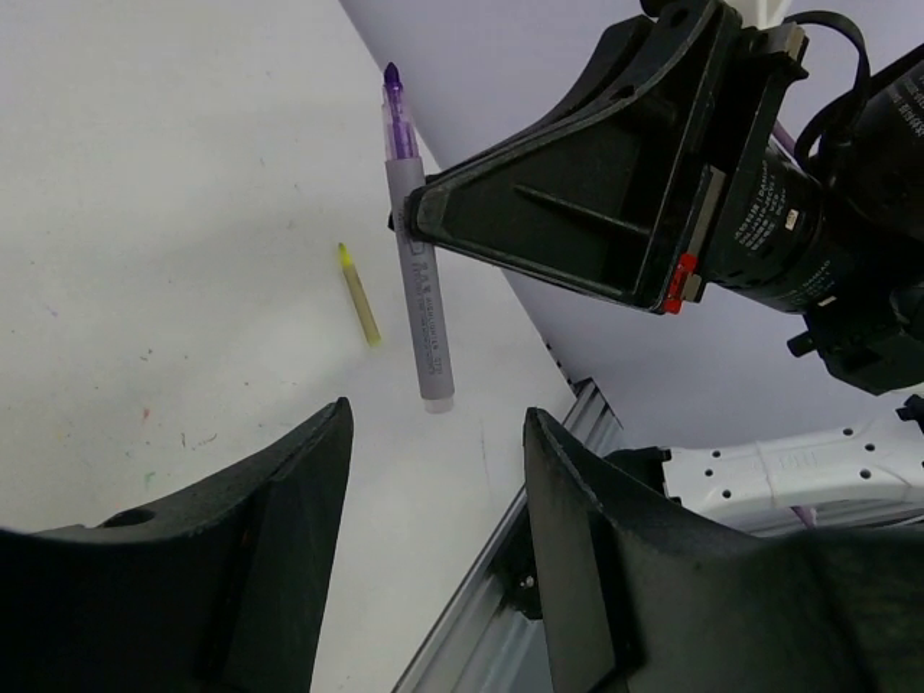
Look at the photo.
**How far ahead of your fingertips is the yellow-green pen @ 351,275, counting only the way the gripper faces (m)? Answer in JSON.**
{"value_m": 0.305}

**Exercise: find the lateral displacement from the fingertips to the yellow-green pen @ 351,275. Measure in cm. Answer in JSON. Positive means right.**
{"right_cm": -9.9}

